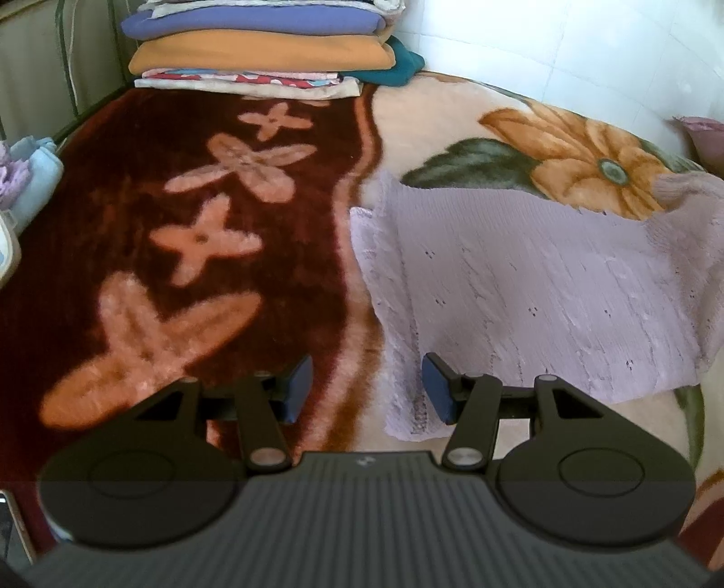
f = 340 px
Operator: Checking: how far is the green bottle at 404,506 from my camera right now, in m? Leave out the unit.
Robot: not in the image
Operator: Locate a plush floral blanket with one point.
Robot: 190,235
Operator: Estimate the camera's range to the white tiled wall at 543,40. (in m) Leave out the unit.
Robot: 0.547
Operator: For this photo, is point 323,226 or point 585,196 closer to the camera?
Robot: point 323,226
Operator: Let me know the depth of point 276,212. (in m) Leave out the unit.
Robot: 0.291
